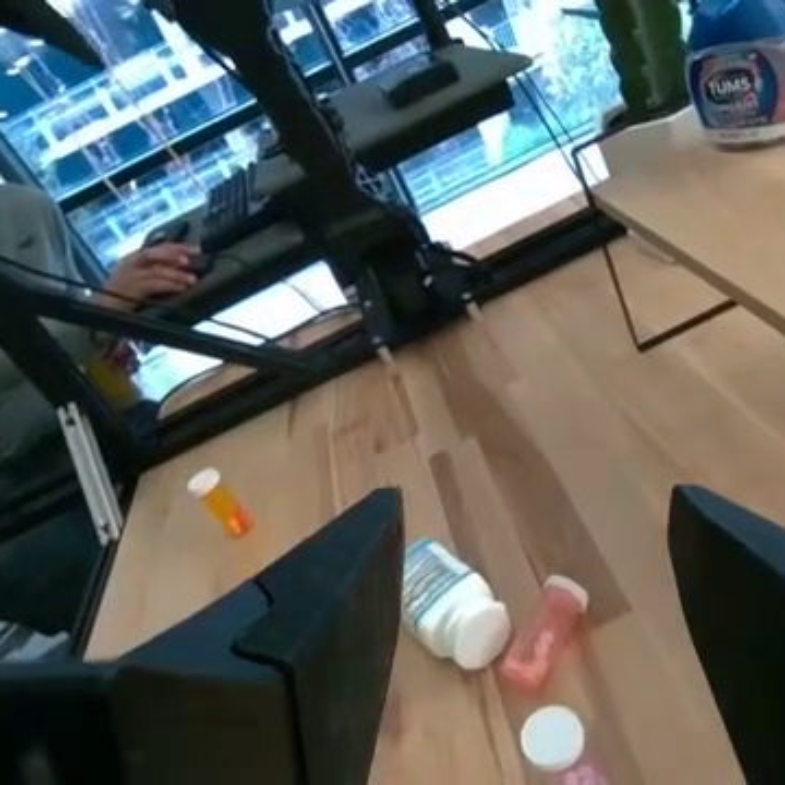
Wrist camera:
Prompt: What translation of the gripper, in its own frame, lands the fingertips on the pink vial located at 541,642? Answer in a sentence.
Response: You'd move 0.9 in right, 8.5 in down and 9.1 in forward.

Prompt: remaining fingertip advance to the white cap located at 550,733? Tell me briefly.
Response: About 5.2 in, forward only.

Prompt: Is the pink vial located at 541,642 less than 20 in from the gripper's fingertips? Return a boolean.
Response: true

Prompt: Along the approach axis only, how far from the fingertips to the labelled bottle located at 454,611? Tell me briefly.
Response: Looks like 9.3 in.

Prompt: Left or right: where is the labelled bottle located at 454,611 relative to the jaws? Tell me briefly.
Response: Left for the labelled bottle located at 454,611.

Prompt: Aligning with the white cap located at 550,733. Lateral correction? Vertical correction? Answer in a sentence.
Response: Translate 0.7 in right and 7.2 in down.

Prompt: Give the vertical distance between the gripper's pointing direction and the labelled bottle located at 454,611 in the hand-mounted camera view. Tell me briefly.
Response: Estimate: 7.9 in down.

